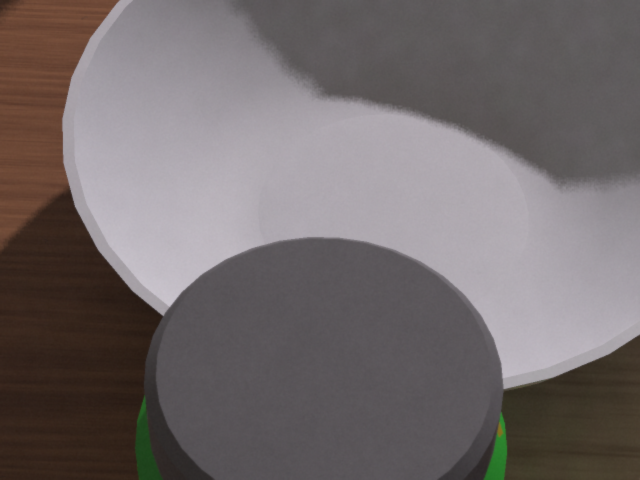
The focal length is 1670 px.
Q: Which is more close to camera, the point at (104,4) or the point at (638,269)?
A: The point at (638,269), I think.
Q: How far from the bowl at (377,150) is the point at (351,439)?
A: ~24.5 centimetres
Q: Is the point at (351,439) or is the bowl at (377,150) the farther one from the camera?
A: Probably the bowl at (377,150).
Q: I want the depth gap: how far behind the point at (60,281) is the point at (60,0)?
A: by 7.4 centimetres
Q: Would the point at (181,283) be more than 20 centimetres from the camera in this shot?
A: Yes
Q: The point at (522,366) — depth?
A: It's roughly 42.6 centimetres from the lens.
